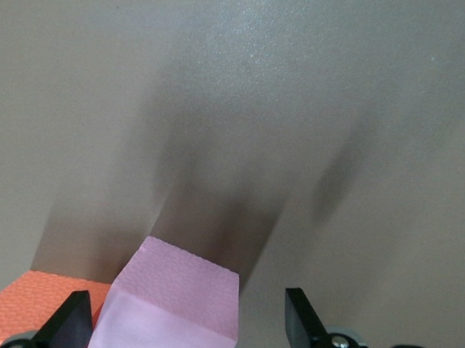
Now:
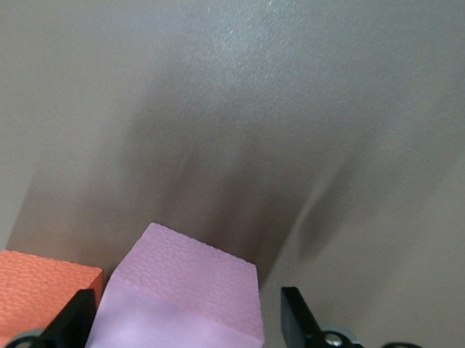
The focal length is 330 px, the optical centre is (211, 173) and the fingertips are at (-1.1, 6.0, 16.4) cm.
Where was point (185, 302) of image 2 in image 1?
[173, 307]
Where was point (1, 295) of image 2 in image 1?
[30, 312]
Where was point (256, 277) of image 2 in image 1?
[238, 285]
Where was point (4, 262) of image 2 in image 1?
[30, 282]
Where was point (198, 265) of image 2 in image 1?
[186, 274]
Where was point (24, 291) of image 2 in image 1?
[49, 308]
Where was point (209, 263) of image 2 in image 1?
[196, 273]
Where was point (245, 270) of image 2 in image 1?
[228, 279]
